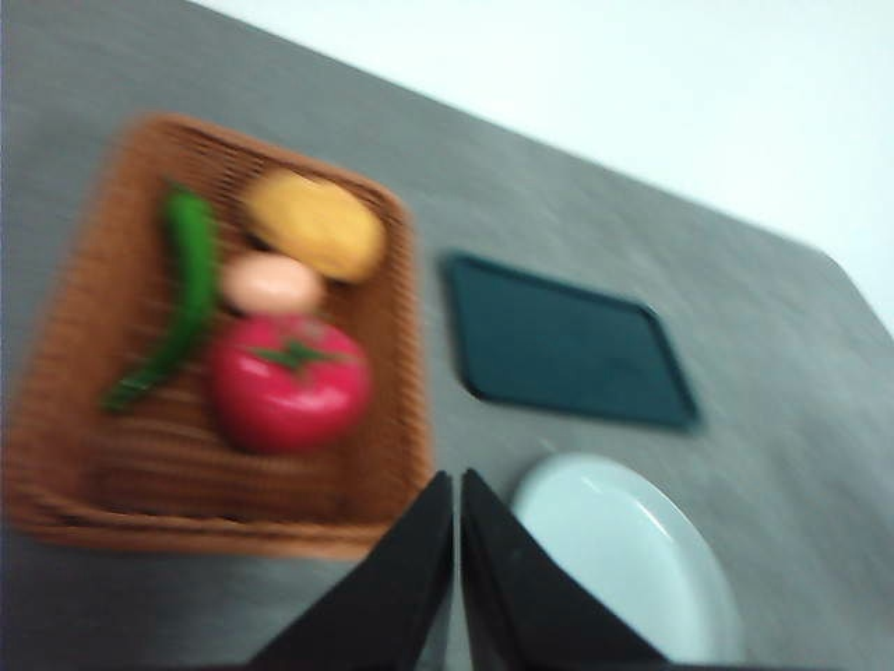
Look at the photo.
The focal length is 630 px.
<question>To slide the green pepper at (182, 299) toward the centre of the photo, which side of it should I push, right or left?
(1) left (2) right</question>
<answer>(1) left</answer>
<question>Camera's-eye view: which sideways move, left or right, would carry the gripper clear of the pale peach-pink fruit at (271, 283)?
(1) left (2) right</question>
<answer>(2) right</answer>
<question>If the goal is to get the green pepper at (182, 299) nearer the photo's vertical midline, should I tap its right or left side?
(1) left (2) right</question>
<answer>(1) left</answer>
